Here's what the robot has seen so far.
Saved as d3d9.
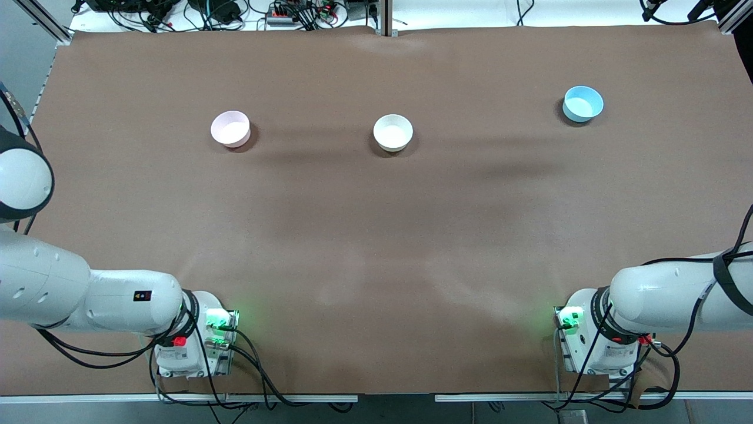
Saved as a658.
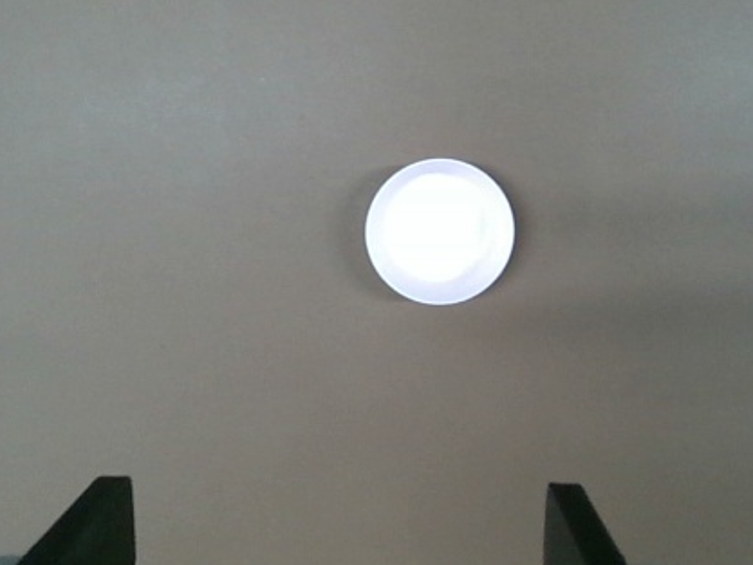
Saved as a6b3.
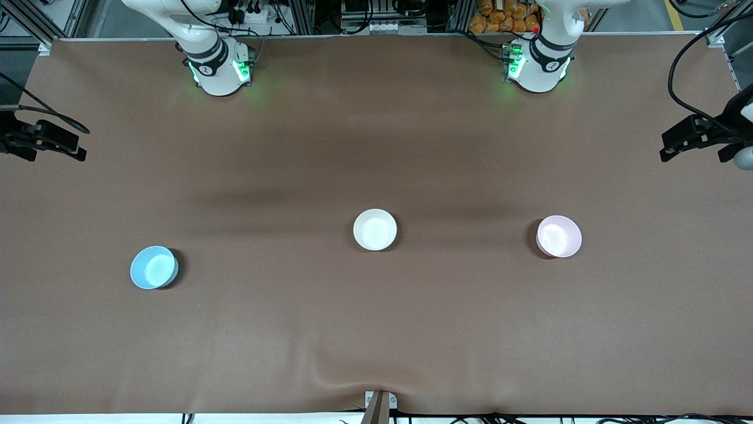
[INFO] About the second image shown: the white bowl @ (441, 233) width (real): 13 cm
